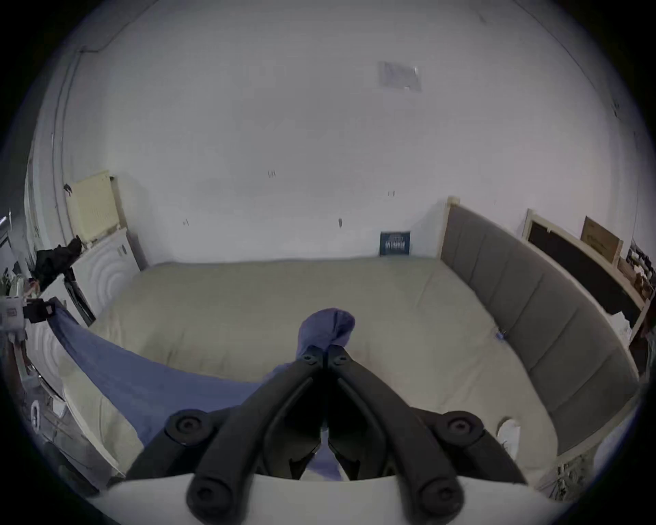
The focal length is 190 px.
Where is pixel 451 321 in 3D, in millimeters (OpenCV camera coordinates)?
(425, 203, 567)

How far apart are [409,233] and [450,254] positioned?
0.277 m

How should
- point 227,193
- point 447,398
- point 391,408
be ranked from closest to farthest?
point 391,408, point 447,398, point 227,193

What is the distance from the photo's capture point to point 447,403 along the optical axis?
1.134 feet

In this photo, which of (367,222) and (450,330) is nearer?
(450,330)

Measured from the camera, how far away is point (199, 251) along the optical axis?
1.117 meters

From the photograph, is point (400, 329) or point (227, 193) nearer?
point (400, 329)

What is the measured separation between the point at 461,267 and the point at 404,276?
0.281m

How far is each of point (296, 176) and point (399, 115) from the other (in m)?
0.626

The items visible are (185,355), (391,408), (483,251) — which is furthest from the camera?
(483,251)

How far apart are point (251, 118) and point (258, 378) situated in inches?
43.76

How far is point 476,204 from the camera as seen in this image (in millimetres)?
958

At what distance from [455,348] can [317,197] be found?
898 millimetres

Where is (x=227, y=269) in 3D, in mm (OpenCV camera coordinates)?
(-575, 37, 1015)

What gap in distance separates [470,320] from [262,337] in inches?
28.30

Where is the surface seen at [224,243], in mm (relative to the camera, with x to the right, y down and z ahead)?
(-640, -118, 1092)

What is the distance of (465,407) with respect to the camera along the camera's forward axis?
0.319 metres

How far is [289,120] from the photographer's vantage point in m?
0.777

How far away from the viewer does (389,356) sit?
506mm

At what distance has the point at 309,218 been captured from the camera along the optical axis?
102.7cm

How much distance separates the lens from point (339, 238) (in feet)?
3.553

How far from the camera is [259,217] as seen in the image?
1019 mm

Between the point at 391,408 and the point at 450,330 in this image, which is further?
the point at 450,330
